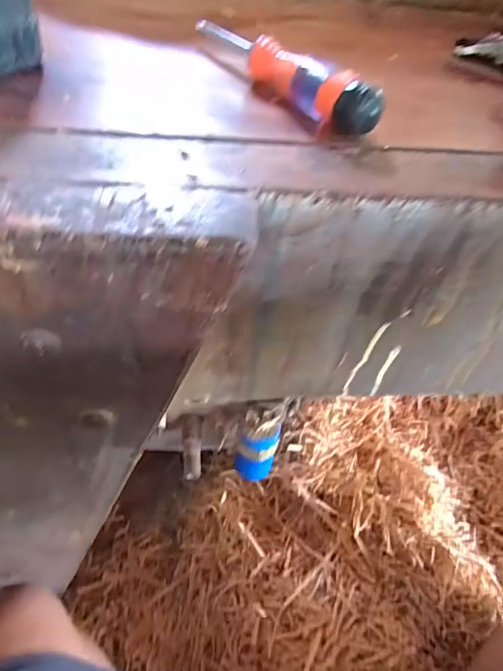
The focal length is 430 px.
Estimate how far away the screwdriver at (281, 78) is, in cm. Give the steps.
Opposite edges: (195, 29), (384, 110)
Real size across the view ≈ 14.0 cm
Apparent size = √((384 - 195)² + (110 - 29)²) = 206 px
Depth = focal length × real size / apparent size = 430 × 14.0 / 206 = 29.2 cm
